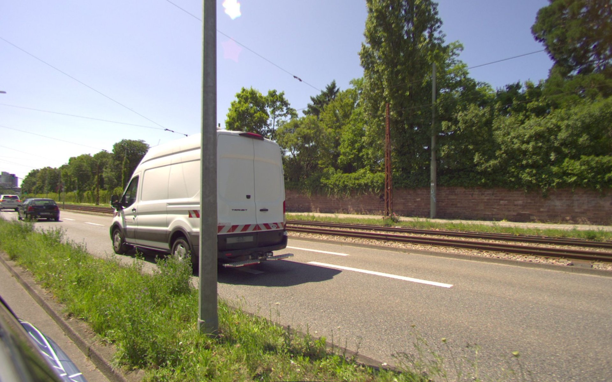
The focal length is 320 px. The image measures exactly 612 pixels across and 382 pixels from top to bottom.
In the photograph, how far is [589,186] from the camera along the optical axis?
53.9ft

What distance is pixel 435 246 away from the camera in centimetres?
942

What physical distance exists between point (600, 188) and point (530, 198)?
9.75 feet

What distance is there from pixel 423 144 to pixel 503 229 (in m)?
9.05

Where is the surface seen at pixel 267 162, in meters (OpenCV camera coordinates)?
(-0.58, -0.46, 5.46)

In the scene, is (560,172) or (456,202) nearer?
(560,172)

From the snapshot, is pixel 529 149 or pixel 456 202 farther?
pixel 456 202

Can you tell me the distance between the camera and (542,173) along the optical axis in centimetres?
1753

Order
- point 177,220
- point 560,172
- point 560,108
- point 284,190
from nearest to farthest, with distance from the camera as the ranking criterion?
point 284,190
point 177,220
point 560,172
point 560,108

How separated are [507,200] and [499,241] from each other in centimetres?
999

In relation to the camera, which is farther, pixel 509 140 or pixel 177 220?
pixel 509 140

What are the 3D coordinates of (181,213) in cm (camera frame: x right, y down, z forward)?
(-230, 43, 610)

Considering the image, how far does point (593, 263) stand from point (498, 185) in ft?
44.7

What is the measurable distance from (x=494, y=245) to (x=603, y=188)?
11.9 m

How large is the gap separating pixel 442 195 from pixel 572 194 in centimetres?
667

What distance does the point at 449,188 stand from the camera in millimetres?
21171

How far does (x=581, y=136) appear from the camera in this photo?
54.2 feet

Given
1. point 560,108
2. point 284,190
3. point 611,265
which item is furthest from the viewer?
point 560,108

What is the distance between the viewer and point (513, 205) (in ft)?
61.5

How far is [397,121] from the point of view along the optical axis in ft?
78.1

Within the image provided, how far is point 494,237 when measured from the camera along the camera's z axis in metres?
11.5

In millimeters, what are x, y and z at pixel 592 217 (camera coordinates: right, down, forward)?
(14938, 1376, 16298)

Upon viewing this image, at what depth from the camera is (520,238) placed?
10987 mm
